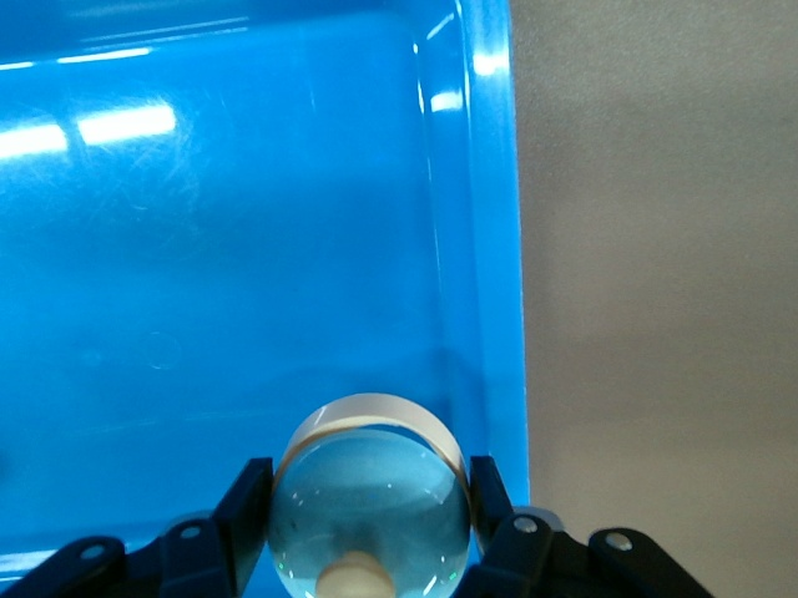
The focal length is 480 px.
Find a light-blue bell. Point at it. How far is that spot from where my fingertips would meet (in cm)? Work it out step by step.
Where the fingertips would meet: pixel (370, 476), depth ≈ 16.4 cm
Light-blue bell: pixel (370, 500), depth ≈ 12.2 cm
Forward = object depth - fingertip depth = 12.2 - 16.4 = -4.2 cm
Right of the fingertips ≈ 0.3 cm
Down from the fingertips ≈ -0.9 cm
Total distance = sqrt(forward^2 + right^2 + down^2) = sqrt((-4.2)^2 + 0.3^2 + (-0.9)^2) = 4.3 cm
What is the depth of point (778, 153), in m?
0.172
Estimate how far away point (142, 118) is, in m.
0.165
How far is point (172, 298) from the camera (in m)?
0.185
